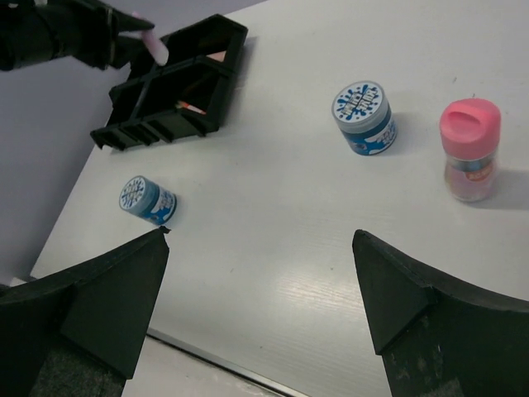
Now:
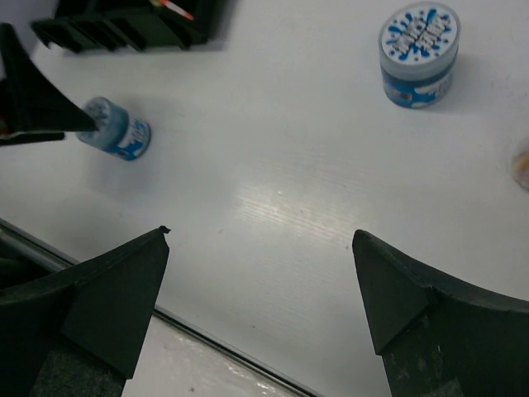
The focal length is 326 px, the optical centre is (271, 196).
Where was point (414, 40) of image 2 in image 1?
[355, 106]
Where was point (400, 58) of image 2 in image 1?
[347, 118]
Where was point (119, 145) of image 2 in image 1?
[151, 211]
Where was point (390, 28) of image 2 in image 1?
[338, 100]
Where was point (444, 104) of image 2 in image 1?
[394, 149]
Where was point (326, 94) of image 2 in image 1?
[307, 154]
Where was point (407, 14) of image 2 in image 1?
[349, 90]
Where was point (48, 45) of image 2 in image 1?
[102, 147]
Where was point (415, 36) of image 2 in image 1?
[355, 103]
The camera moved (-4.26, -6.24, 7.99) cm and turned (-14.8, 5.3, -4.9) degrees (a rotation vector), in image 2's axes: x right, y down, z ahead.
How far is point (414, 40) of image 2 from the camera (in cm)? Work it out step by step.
Match in image 1: (355, 106)
Lens distortion: small
Without the rotation = (355, 106) rotated by (14.8, -5.3, 4.9) degrees = (343, 17)
Disparity in x = 343 - 414 = -71 px
Pixels from centre = 343 - 271 = 72 px
Depth = (focal length * move right - pixels from centre * move ahead) / disparity = (326 * (-4.26) - 72 * 7.99) / (-71) = (-1388.76 - 575.28) / (-71) = -1964.04 / (-71) = 27.7 cm
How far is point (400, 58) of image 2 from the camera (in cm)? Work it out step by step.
Match in image 1: (347, 118)
Lens distortion: small
Without the rotation = (347, 118) rotated by (14.8, -5.3, 4.9) degrees = (332, 30)
Disparity in x = 332 - 400 = -68 px
Pixels from centre = 332 - 271 = 61 px
Depth = (focal length * move right - pixels from centre * move ahead) / disparity = (326 * (-4.26) - 61 * 7.99) / (-68) = (-1388.76 - 487.39) / (-68) = -1876.15 / (-68) = 27.6 cm
